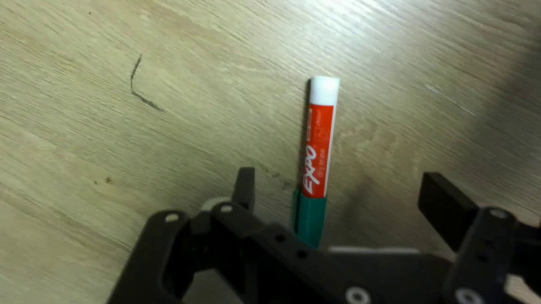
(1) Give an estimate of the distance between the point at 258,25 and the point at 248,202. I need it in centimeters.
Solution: 12.8 centimeters
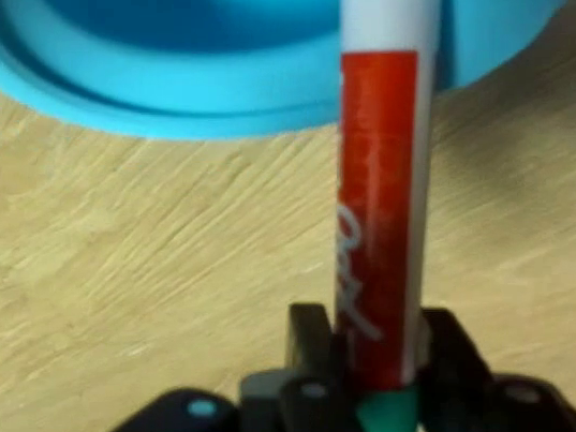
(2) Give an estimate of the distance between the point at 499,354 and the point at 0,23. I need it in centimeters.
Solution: 26.5 centimeters
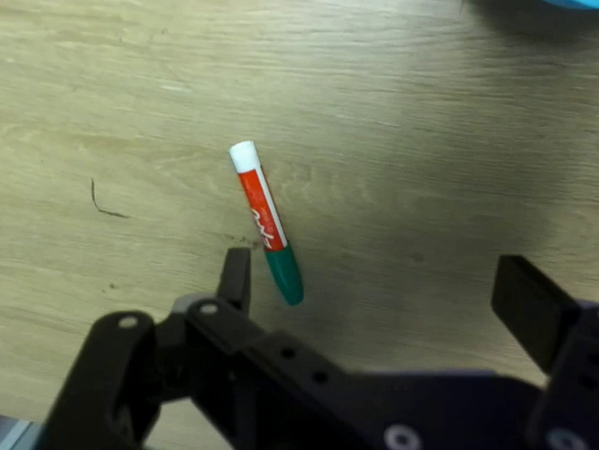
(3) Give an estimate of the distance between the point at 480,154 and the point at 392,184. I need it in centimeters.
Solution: 5.9 centimeters
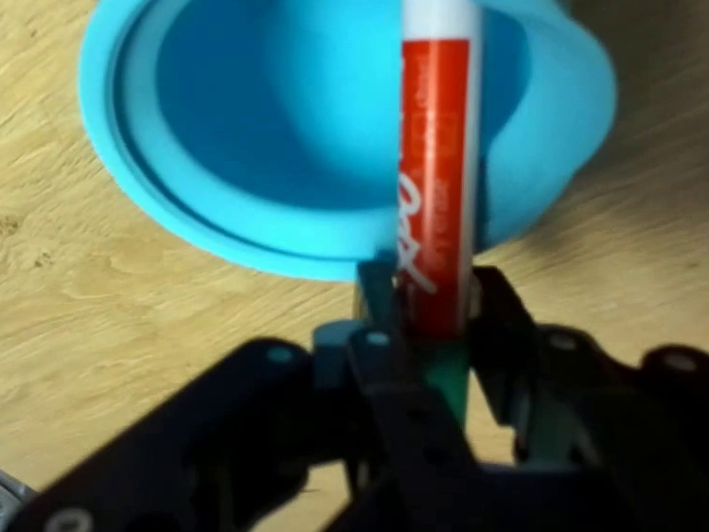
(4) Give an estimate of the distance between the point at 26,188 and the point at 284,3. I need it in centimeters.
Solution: 17.1 centimeters
